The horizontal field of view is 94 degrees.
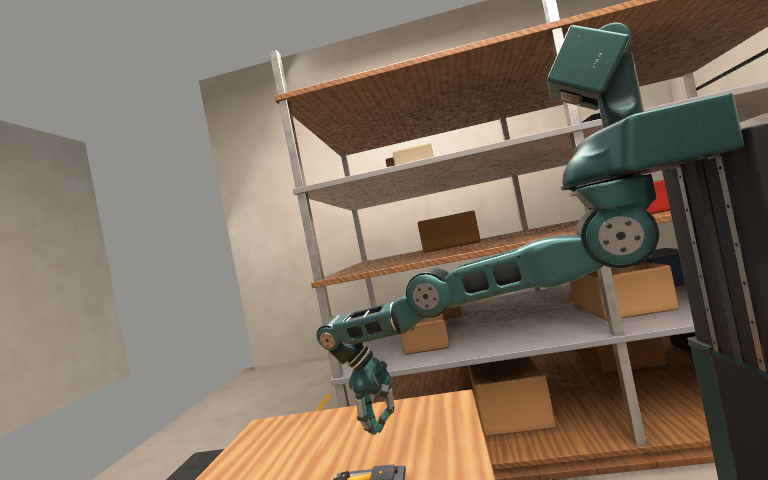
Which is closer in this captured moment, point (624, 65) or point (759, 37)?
point (624, 65)

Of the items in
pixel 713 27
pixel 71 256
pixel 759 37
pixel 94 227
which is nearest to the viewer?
pixel 713 27

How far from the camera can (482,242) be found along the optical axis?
264.8 centimetres

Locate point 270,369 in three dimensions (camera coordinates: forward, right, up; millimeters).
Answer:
(4789, -1506, -1718)

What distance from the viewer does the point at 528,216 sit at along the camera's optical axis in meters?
4.37

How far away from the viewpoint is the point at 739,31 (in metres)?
2.37

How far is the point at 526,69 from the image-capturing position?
230.1cm

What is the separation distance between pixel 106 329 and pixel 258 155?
12.884 feet

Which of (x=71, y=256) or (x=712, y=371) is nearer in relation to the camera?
(x=712, y=371)

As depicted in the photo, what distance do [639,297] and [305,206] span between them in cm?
197.6

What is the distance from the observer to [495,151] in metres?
1.95

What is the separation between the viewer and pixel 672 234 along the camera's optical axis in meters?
4.16

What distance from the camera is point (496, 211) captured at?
441.3 centimetres

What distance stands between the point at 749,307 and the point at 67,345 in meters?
7.03

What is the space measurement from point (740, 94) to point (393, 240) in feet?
10.95

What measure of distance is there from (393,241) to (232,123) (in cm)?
268.4

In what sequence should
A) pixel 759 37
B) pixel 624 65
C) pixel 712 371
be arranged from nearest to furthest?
pixel 624 65 < pixel 712 371 < pixel 759 37

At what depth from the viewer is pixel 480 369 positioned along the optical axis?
239.3 cm

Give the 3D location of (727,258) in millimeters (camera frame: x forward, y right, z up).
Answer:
(579, 551, -30)

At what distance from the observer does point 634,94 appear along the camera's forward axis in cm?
58.4

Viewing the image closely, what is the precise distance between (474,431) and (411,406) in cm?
28.0

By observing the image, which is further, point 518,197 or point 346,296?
point 346,296

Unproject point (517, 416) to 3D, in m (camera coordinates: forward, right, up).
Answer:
(2.145, 0.793, -1.049)
